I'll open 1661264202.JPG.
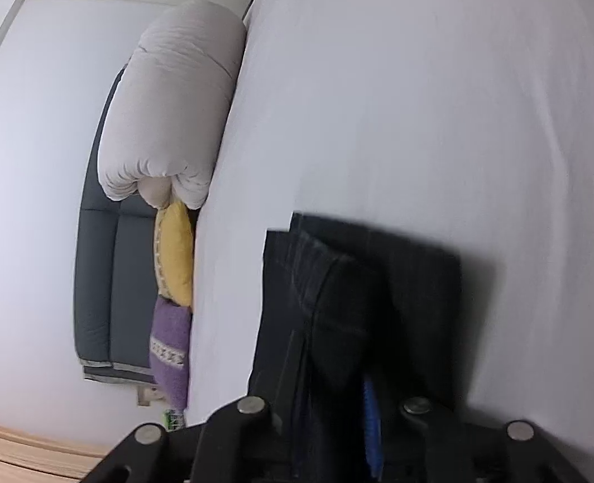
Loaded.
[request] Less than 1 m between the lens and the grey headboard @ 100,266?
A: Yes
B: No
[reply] B
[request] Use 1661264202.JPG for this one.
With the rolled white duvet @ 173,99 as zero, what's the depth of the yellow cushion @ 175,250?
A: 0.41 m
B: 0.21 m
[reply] A
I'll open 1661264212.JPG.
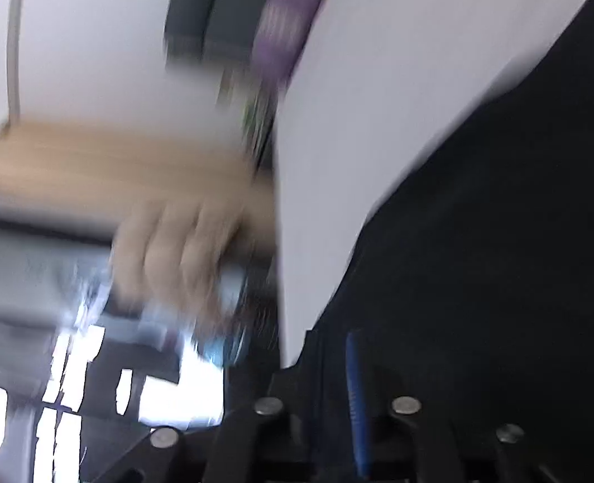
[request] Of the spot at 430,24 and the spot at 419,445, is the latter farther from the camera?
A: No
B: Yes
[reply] A
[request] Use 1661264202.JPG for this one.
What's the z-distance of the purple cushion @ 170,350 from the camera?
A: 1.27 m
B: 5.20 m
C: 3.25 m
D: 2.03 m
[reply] A
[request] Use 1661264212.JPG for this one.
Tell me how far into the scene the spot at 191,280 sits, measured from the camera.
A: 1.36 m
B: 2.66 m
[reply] A
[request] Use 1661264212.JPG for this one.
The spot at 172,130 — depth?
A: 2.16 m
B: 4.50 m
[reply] A
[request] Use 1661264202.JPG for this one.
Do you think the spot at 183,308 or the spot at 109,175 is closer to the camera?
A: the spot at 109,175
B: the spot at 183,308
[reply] A
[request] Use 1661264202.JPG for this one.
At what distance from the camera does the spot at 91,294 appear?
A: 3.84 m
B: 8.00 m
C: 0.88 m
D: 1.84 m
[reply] D
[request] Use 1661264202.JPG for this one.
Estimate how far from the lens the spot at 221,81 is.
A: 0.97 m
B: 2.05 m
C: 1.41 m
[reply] A
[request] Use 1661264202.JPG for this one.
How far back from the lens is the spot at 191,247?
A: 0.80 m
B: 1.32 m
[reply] B
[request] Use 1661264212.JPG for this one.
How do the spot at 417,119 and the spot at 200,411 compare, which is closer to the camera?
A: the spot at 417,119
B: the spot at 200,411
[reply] A
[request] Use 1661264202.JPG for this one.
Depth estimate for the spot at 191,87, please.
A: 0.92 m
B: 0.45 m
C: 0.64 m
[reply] A
